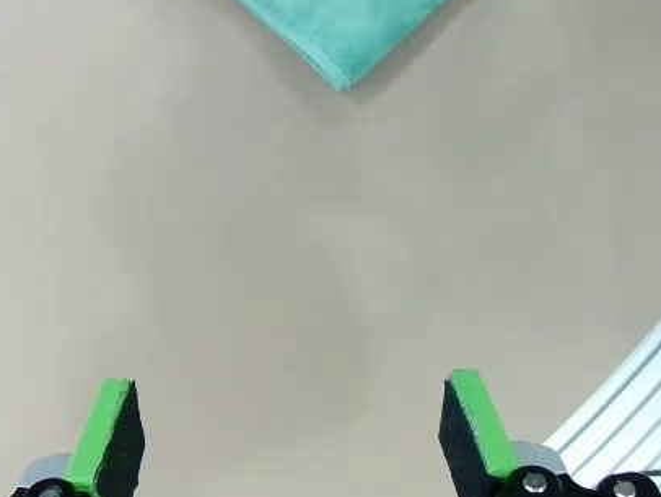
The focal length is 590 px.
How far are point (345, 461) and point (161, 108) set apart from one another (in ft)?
0.883

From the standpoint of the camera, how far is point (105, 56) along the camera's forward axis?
1.264ft

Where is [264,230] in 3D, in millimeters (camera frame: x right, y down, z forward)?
(-42, -11, 380)

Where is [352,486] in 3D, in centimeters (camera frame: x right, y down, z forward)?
(1.6, 16.1, 38.0)

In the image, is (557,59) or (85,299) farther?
(85,299)

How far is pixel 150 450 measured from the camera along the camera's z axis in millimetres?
389

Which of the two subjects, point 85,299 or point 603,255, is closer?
point 603,255

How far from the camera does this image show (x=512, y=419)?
0.371 meters

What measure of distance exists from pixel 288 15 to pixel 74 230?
0.211 metres

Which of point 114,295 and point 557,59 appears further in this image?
point 114,295

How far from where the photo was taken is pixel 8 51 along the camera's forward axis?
392mm

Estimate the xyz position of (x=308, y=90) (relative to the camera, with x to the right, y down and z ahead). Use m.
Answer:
(-0.014, -0.103, 0.375)

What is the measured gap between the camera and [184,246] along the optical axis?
38.4 cm

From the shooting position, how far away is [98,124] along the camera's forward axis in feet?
1.269

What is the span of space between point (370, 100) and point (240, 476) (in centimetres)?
26.8

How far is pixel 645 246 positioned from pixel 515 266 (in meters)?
0.095

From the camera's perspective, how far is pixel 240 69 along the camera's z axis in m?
0.378

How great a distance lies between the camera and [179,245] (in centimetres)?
38.4

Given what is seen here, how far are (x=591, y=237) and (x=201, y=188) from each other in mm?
260

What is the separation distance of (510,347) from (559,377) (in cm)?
4.1

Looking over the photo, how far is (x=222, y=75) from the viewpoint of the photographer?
0.379m
